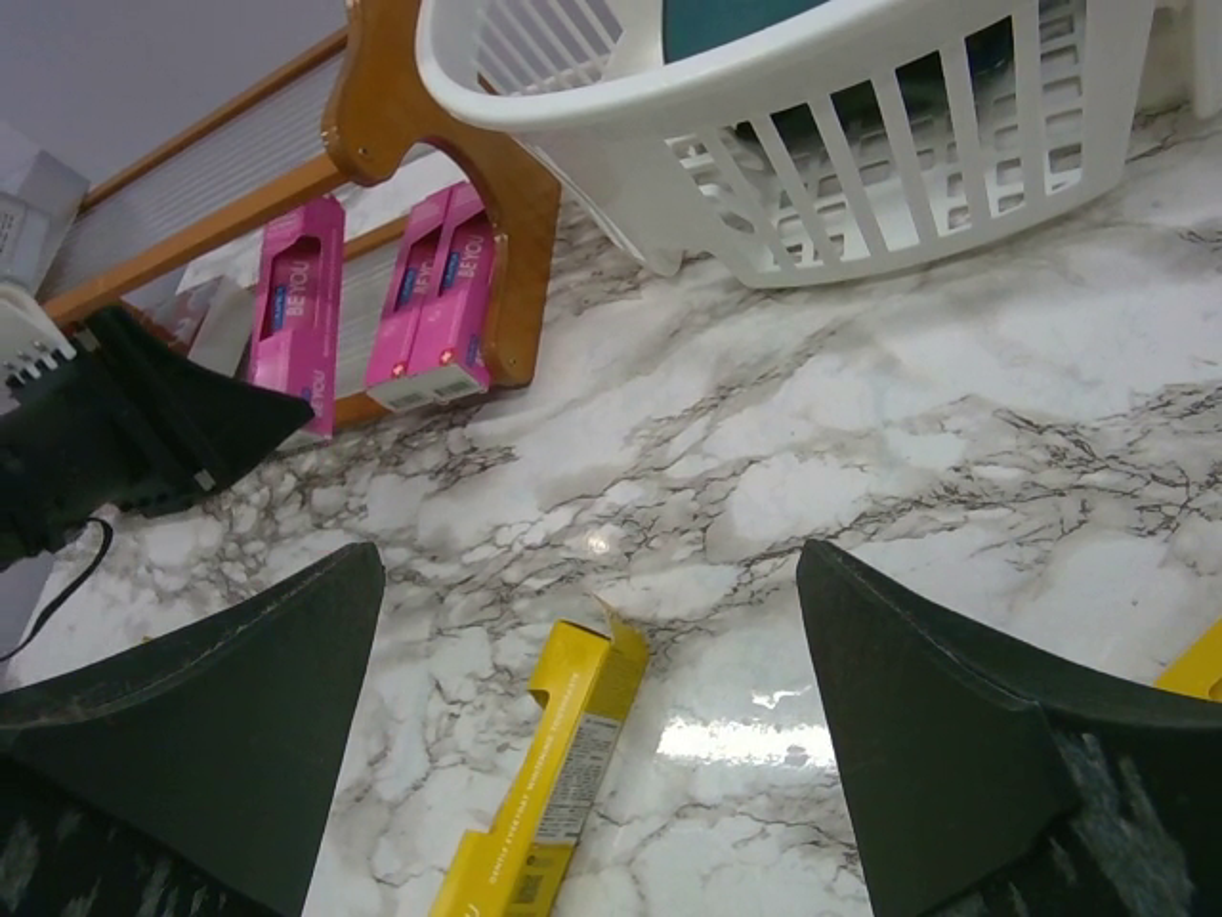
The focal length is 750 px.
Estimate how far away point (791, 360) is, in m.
0.376
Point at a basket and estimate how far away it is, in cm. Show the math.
Pixel: (680, 153)
Edges: (520, 143), (1125, 143)
Size in the image = 1125 - 520 = 605 px
True size ≈ 24.8 cm
Depth = focal length · true size / size in the image = 750 · 24.8 / 605 = 30.7 cm
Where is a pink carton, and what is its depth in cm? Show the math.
Pixel: (294, 342)
Edges: (256, 313), (338, 318)
Size in the image = √((338 - 256)² + (318 - 313)²) = 82 px
True size ≈ 4.9 cm
Depth = focal length · true size / size in the image = 750 · 4.9 / 82 = 44.8 cm
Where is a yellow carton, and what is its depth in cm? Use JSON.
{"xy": [506, 870], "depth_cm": 29.6}
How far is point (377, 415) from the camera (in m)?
0.502
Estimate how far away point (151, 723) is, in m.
0.076
